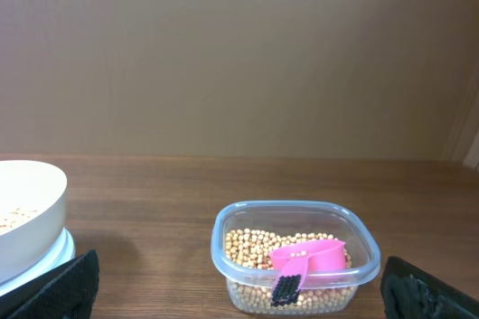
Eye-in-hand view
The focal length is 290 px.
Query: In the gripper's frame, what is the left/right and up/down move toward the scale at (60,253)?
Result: Left 19.6 centimeters; down 14.8 centimeters.
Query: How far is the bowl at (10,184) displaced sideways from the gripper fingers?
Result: Left 27.8 centimeters.
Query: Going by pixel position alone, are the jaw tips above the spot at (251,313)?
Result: Yes.
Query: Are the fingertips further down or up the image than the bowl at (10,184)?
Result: Down.
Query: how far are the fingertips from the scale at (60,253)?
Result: Approximately 29.9 centimeters.
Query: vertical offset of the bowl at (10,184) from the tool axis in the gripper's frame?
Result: Down 9.8 centimeters.
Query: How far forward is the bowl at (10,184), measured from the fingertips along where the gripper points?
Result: Approximately 23.1 centimeters.
